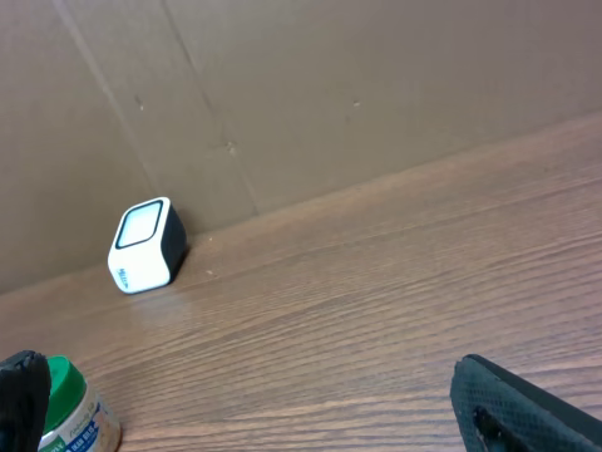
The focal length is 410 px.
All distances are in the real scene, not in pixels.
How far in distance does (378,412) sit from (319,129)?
1.327 feet

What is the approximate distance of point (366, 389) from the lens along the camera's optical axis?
11.97 inches

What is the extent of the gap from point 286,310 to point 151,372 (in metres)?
0.15

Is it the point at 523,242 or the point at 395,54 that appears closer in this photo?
the point at 523,242

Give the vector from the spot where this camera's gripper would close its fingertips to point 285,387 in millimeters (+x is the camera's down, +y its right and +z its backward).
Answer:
(96, -3, -235)

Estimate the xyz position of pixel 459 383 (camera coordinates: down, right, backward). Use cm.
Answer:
(3.6, 3.6, -9.7)

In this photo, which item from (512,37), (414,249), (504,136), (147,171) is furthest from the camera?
(147,171)

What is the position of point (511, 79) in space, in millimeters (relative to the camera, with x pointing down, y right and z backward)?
(-186, 266, -543)

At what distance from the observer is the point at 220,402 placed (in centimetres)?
33.8

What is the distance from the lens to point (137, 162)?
0.63m

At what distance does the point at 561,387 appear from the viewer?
0.861 ft

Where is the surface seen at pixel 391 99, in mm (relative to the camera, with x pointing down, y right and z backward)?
(-171, 121, -563)

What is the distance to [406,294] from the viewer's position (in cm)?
37.9

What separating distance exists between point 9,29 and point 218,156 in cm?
35.1

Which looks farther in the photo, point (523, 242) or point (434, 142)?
point (434, 142)

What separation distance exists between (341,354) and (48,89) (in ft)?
1.90

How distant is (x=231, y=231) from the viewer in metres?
0.63

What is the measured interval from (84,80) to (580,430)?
672mm

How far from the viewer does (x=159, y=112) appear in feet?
1.94

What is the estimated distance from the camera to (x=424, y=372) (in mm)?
302

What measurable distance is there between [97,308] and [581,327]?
0.56m

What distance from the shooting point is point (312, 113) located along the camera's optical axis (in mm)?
579

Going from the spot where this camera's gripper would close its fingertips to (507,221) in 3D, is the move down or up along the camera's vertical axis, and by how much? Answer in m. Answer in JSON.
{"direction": "up", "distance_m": 0.039}

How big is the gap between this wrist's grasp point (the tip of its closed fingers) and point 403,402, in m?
0.22

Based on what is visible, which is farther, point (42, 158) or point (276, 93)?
point (42, 158)

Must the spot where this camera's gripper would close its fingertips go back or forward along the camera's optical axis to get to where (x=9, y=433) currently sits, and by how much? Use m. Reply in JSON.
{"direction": "back", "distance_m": 0.018}

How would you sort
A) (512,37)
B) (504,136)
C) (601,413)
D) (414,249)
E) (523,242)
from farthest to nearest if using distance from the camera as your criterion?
(504,136) → (512,37) → (414,249) → (523,242) → (601,413)
